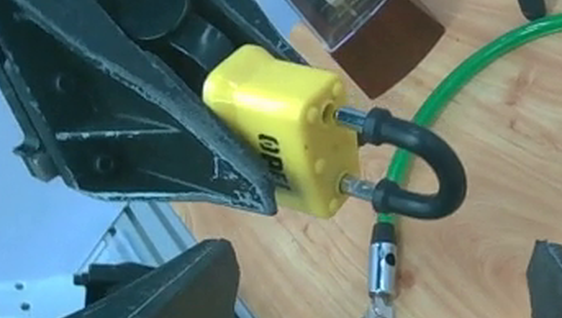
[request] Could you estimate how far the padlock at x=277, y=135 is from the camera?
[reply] 20 centimetres
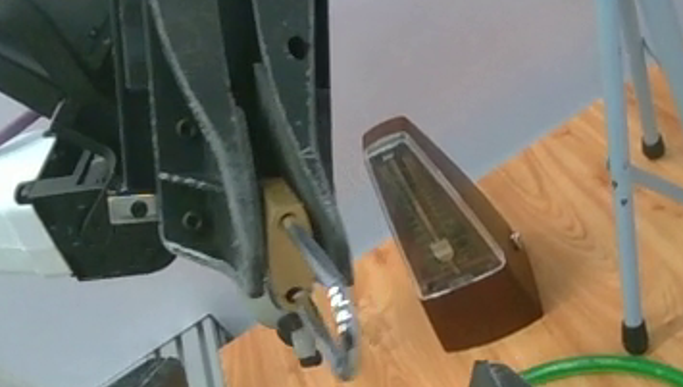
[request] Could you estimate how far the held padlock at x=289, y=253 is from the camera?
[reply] 22 centimetres
